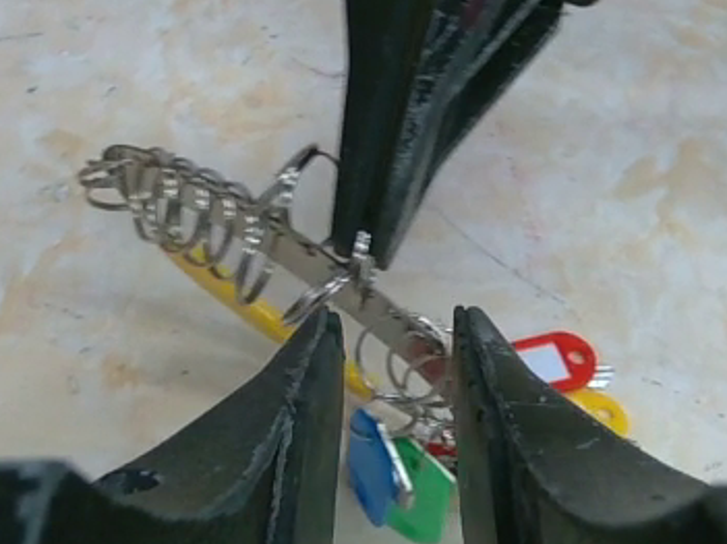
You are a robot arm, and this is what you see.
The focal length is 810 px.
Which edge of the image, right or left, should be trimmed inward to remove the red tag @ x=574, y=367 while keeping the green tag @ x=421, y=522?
right
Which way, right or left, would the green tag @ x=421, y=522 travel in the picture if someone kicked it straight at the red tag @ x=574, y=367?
right
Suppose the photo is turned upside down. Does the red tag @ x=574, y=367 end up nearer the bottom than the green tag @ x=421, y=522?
yes
